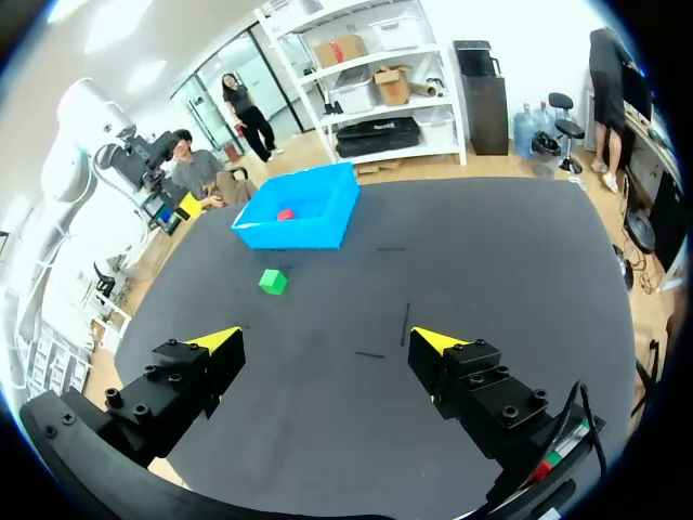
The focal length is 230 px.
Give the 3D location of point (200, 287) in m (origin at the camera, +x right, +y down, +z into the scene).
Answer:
(-0.316, 0.084, 0.475)

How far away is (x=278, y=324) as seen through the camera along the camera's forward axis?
0.33 m

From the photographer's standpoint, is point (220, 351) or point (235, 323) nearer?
point (220, 351)

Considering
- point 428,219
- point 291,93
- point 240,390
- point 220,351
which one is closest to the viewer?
point 220,351

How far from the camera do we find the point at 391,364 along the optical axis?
0.771ft

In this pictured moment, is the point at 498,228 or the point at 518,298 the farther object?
the point at 498,228

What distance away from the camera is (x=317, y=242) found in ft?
1.27

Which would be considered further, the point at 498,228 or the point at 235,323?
the point at 235,323

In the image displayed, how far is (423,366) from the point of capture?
0.09 m

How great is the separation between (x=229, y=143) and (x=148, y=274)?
2825mm

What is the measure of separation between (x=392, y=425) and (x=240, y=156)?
469.9 centimetres

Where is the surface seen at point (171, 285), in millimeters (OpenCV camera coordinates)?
(-478, 97, 547)

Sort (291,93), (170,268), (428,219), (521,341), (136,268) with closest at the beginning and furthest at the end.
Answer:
1. (521,341)
2. (428,219)
3. (170,268)
4. (136,268)
5. (291,93)

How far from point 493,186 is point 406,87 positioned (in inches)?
54.20

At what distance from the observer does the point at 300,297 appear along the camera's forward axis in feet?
1.16

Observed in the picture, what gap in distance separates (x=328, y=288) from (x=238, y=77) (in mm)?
4196

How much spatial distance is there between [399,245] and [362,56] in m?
1.55

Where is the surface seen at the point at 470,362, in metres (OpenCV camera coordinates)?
(0.048, 0.039, 0.064)

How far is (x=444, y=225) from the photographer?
33.3cm

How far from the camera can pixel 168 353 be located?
0.06 meters

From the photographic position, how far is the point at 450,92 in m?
1.12

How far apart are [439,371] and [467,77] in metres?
1.84

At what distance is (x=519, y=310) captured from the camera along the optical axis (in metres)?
0.20
